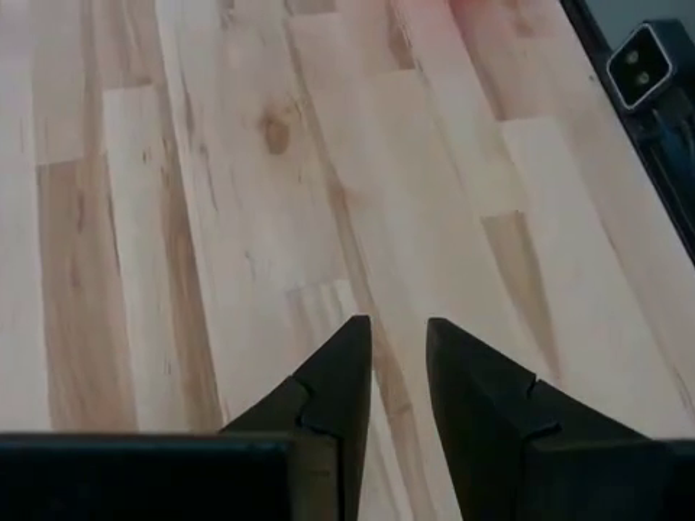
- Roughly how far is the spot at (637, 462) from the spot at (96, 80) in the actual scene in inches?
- 14.9 in
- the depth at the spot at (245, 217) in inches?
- 11.8 in
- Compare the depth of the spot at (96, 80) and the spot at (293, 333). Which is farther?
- the spot at (96, 80)
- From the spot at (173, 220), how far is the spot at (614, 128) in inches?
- 12.6 in
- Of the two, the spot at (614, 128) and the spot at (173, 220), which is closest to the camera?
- the spot at (173, 220)
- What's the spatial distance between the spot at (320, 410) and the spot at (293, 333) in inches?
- 8.4 in
